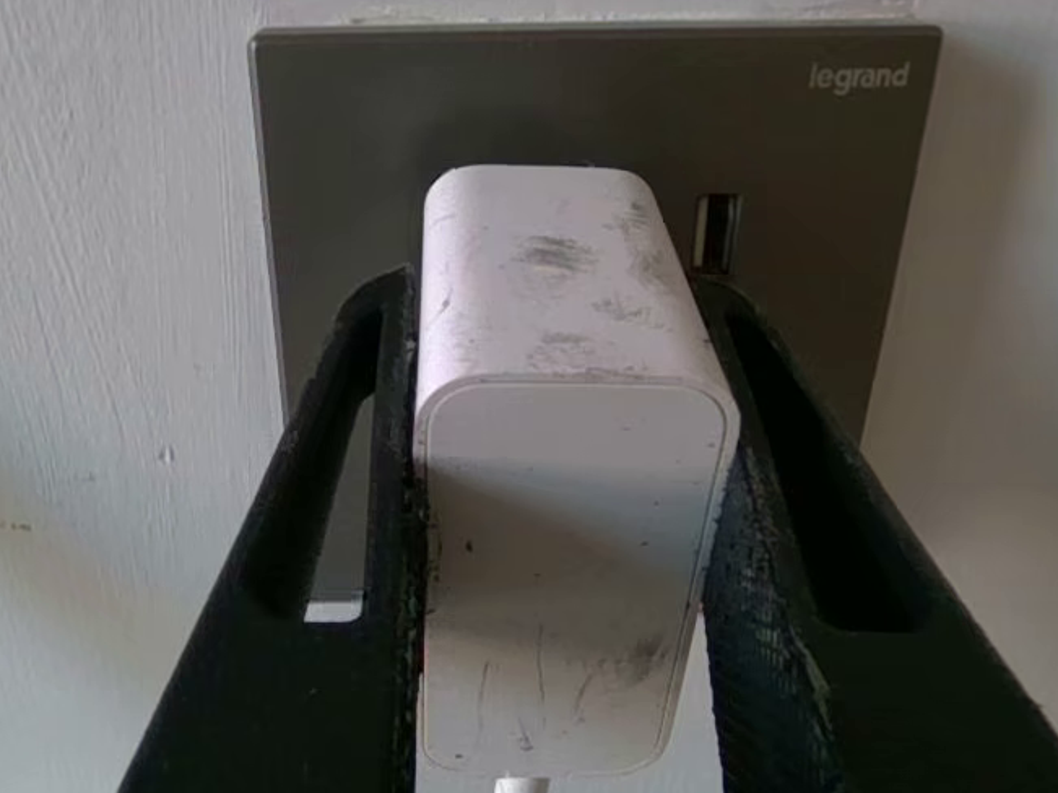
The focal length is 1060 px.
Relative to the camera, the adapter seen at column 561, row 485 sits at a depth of 0.099 metres.
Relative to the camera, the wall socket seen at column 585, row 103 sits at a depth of 0.143 metres.
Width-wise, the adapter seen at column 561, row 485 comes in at 0.029 metres.
